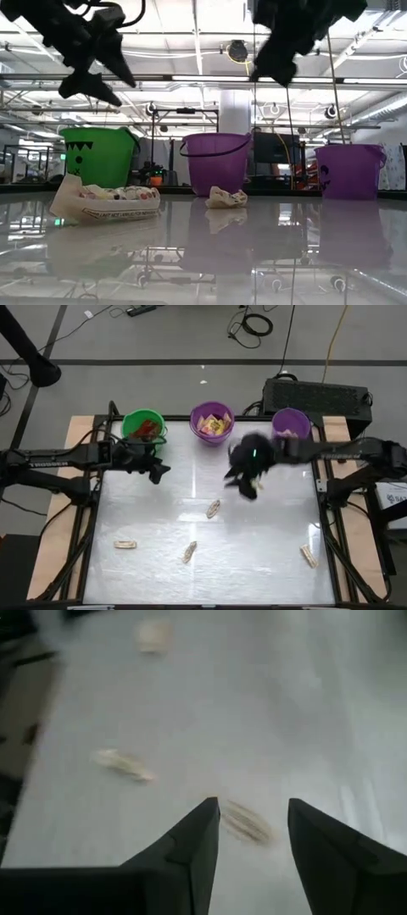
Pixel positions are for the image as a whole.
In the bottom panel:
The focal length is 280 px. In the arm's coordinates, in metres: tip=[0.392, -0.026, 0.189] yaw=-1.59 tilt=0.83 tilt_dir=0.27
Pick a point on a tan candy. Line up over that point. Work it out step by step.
Tan candy: pixel (247, 821)
Where the gripper would land: (296, 856)
Offset right in the image ≈ -0.049 m
Offset up in the image ≈ 0.039 m
Image right, in the arm's axes = (cos(yaw), sin(yaw)) = (cos(-1.59), sin(-1.59)) = (-0.019, -1.000)
Image up, in the arm's axes = (-sin(yaw), cos(yaw)) = (1.000, -0.019)
Move = offset right × image right + offset up × image up = -0.049 × (-0.019, -1.000) + 0.039 × (1.000, -0.019) = (0.040, 0.048) m
Target = tip + move = (0.392, -0.026) + (0.040, 0.048) = (0.432, 0.022) m
Length of the move = √(0.040² + 0.048²) = 0.062 m
Already lined up (within 0.02 m)? 0.062 ≥ 0.02, so no
